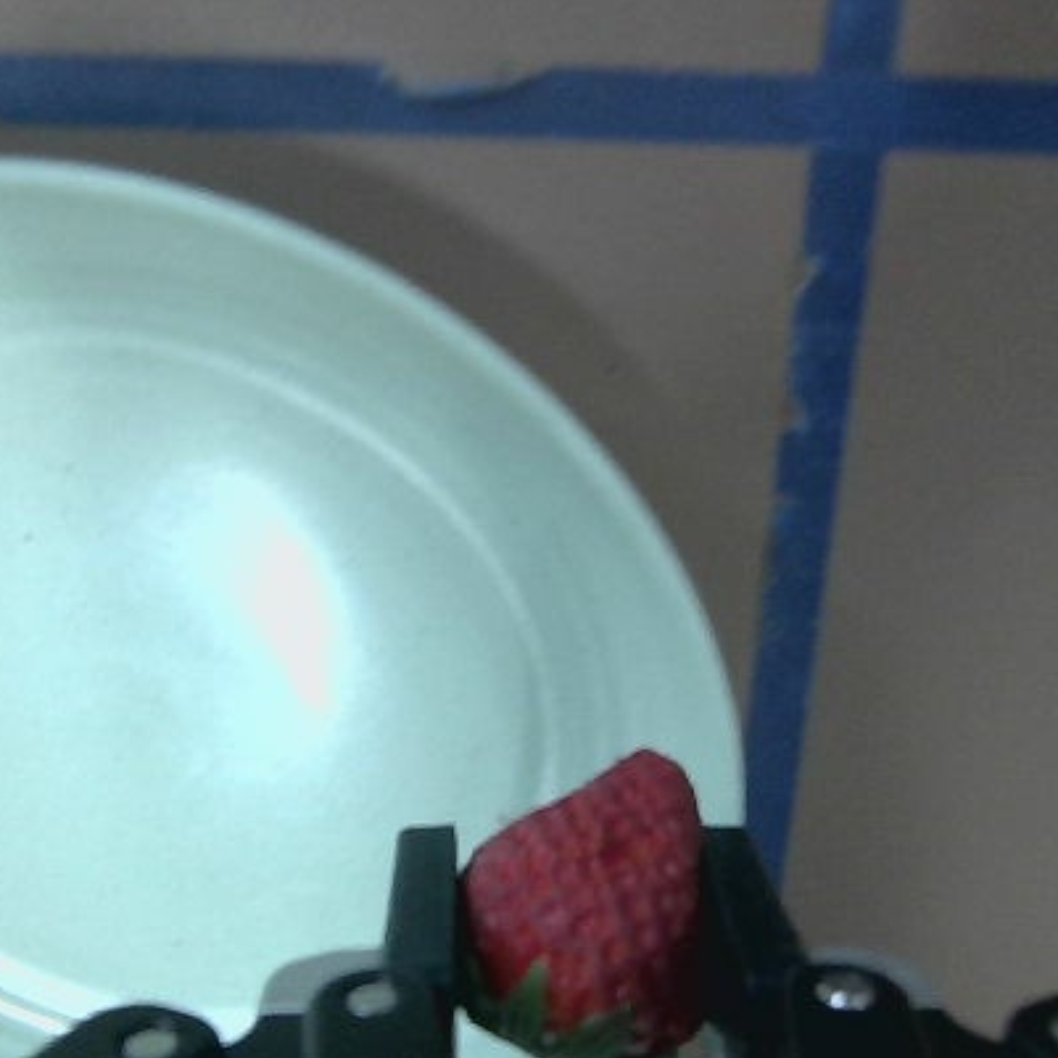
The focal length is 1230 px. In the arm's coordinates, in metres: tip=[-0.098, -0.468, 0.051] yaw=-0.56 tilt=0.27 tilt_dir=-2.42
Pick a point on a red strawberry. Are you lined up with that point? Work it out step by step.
Red strawberry: at (581, 898)
Spot straight below the gripper: (577, 904)
Offset right in the image ≈ 0.001 m
Offset up in the image ≈ 0.017 m
Image right, in the arm's axes = (cos(yaw), sin(yaw)) = (cos(-0.56), sin(-0.56)) = (0.847, -0.531)
Image up, in the arm's axes = (-sin(yaw), cos(yaw)) = (0.531, 0.847)
Move = offset right * image right + offset up * image up = 0.001 * (0.847, -0.531) + 0.017 * (0.531, 0.847) = (0.010, 0.014) m
New position = tip + move = (-0.098, -0.468) + (0.010, 0.014) = (-0.088, -0.454) m
Distance to move = sqrt(0.010^2 + 0.014^2) = 0.017 m
Lined up (within 0.02 m)? 0.017 < 0.02, so yes
